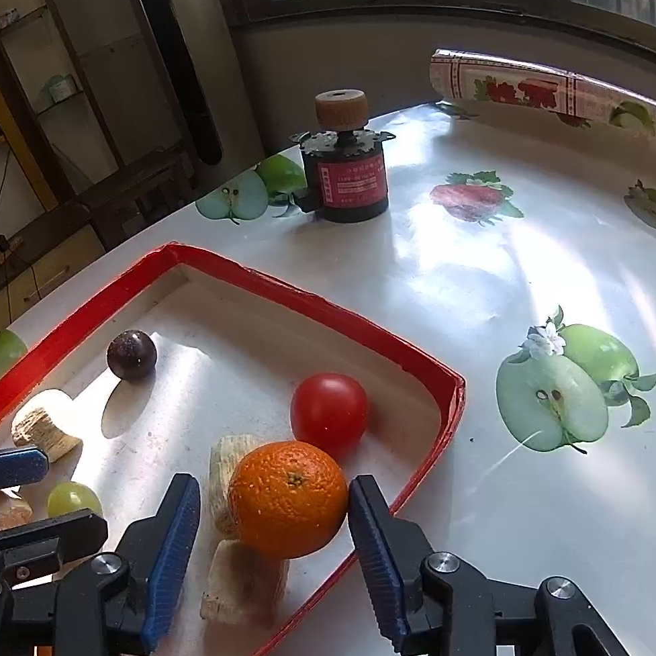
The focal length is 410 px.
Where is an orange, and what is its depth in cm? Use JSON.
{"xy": [287, 496], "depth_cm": 11.0}
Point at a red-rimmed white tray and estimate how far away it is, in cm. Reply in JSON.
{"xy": [235, 336], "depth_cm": 22.4}
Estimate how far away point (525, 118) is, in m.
0.319
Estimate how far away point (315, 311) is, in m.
0.193
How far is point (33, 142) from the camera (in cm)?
141.0
